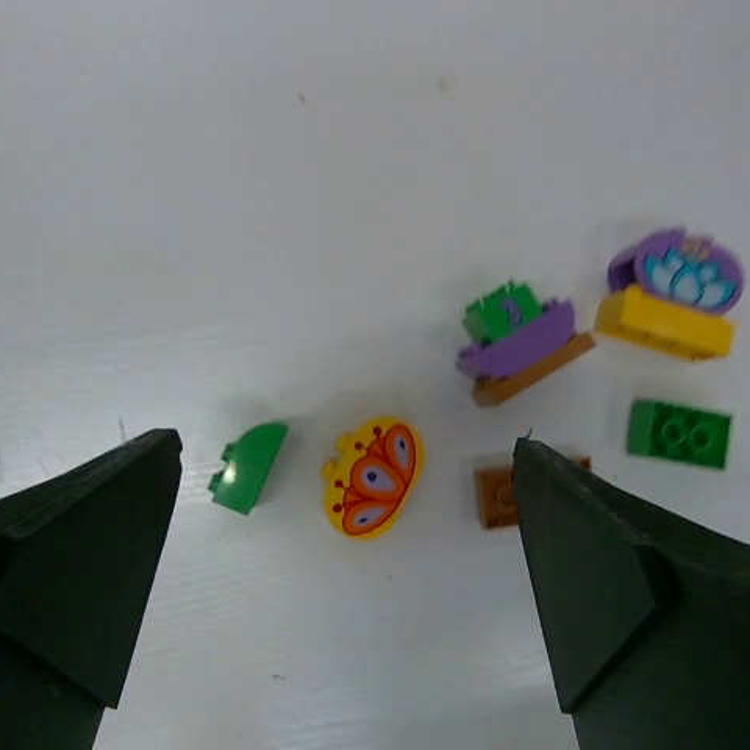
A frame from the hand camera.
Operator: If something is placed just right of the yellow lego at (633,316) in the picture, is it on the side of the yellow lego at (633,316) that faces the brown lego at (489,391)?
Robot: no
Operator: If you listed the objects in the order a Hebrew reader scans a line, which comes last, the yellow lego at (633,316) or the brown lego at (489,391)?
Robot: the brown lego
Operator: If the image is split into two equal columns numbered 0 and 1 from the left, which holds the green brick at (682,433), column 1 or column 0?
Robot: column 1
